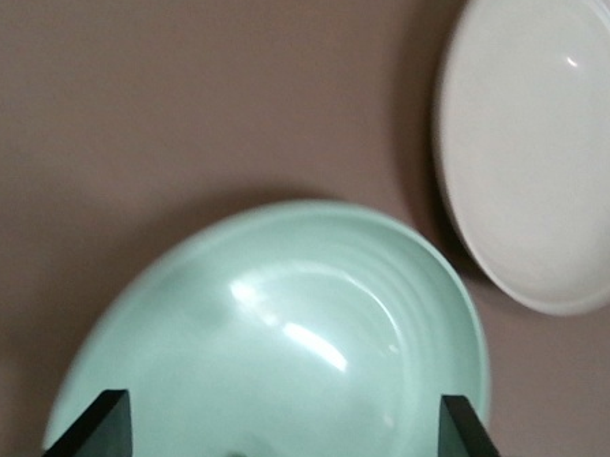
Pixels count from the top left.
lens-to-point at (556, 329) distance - 0.325 metres
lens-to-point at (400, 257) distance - 0.243 metres
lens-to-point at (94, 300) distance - 0.201 metres
